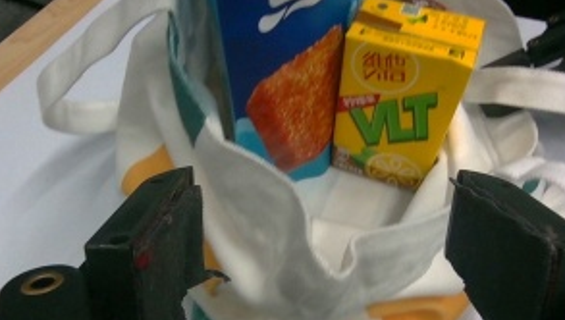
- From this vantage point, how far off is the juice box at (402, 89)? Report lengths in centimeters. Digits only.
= 22.2
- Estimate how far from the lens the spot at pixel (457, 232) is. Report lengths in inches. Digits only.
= 3.8
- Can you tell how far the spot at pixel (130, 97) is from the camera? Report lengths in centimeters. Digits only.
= 24.7
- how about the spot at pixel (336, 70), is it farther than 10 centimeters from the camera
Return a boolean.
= True
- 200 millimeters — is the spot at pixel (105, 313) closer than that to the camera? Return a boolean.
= True
